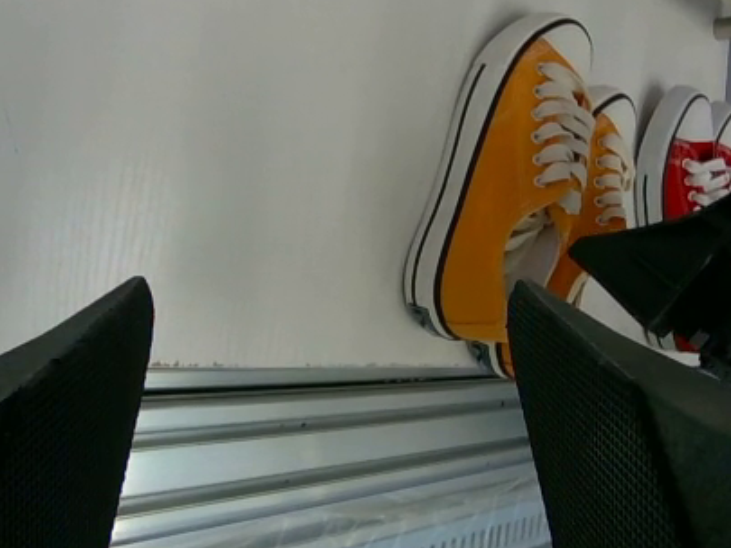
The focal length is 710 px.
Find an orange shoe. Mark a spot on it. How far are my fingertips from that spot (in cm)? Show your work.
Where the fingertips would meet: pixel (328, 305), depth ≈ 14.9 cm
Orange shoe: pixel (506, 200), depth ≈ 43.3 cm
Forward = object depth - fingertip depth = 43.3 - 14.9 = 28.4 cm
Right of the fingertips ≈ 10.2 cm
Down from the fingertips ≈ -2.9 cm
Straight-line distance = sqrt(forward^2 + right^2 + down^2) = sqrt(28.4^2 + 10.2^2 + (-2.9)^2) = 30.3 cm
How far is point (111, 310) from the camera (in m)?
0.13
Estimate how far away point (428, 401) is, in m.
0.46
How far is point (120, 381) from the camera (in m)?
0.13
